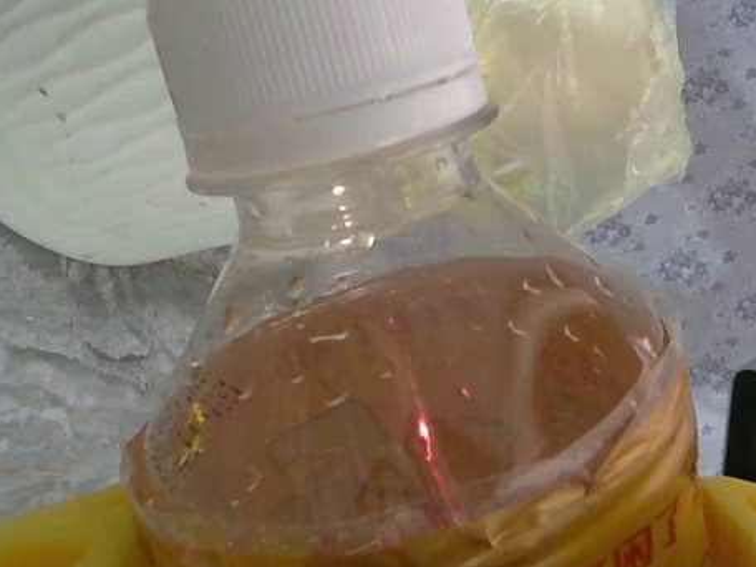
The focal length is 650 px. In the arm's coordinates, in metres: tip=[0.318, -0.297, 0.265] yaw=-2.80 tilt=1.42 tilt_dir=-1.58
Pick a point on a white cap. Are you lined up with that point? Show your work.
White cap: pixel (312, 40)
Spot straight below the gripper: left of the image
Gap right in the image ≈ -0.057 m (measured parallel to the ground, though from here the point appears right of the landing spot)
Gap up in the image ≈ 0.030 m
Image right, in the arm's axes = (cos(yaw), sin(yaw)) = (cos(-2.80), sin(-2.80)) = (-0.942, -0.335)
Image up, in the arm's axes = (-sin(yaw), cos(yaw)) = (0.335, -0.942)
Move = gap right · image right + gap up · image up = -0.057 · (-0.942, -0.335) + 0.030 · (0.335, -0.942) = (0.064, -0.009) m
Target = tip + move = (0.318, -0.297) + (0.064, -0.009) = (0.382, -0.306) m
Distance to move = √(0.064² + (-0.009)²) = 0.065 m
Lined up (within 0.02 m)? 0.065 ≥ 0.02, so no
